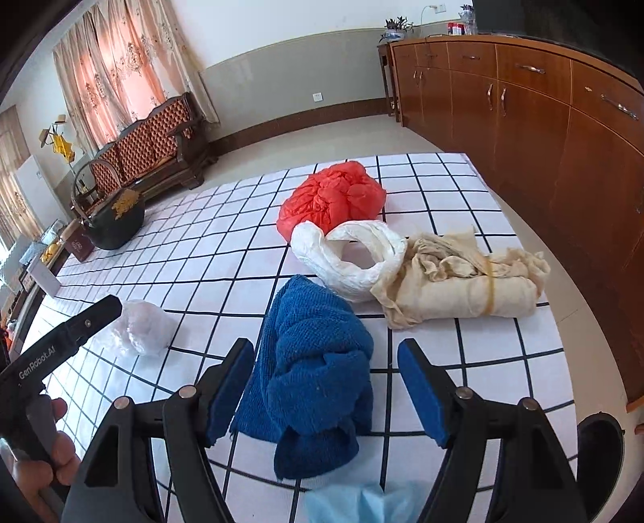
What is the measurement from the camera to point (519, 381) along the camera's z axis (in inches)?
4.14

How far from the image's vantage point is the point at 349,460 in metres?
0.097

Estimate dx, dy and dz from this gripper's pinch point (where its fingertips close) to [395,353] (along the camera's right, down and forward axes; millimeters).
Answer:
(43, 10, 14)

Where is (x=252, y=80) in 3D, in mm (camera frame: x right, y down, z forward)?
(-665, -1855, 1708)

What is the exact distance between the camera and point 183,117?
169.1 cm

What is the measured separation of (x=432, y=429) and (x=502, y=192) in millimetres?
1213

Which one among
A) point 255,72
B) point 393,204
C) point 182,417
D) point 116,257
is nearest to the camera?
point 182,417

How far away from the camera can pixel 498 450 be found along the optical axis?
0.084 metres

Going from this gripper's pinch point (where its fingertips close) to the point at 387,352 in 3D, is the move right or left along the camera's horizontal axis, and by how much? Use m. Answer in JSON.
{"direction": "right", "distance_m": 0.038}

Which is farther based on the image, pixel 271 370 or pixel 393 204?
pixel 393 204

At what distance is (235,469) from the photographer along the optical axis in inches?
4.36

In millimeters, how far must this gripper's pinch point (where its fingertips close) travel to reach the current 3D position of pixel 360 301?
45

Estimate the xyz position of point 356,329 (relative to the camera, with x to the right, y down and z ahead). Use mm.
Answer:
(16, 26, 122)

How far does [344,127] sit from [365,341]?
2.305 meters

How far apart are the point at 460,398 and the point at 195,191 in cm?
212.4

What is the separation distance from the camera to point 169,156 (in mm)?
1656

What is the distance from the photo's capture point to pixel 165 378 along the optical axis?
0.164m

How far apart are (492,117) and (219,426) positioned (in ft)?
4.129

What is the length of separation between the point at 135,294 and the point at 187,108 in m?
2.372

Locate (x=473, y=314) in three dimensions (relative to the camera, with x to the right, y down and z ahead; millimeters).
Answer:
(89, 22, 127)

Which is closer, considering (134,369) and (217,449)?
(217,449)

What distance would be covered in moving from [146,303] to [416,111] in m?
1.917

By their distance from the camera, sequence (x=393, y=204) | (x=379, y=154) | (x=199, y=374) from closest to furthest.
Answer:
(x=199, y=374), (x=393, y=204), (x=379, y=154)

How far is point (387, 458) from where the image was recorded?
0.103m

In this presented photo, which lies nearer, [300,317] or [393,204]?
[300,317]

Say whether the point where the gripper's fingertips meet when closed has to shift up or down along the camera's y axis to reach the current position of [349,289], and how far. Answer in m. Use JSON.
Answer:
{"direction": "up", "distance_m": 0.029}

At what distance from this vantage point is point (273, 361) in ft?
0.443
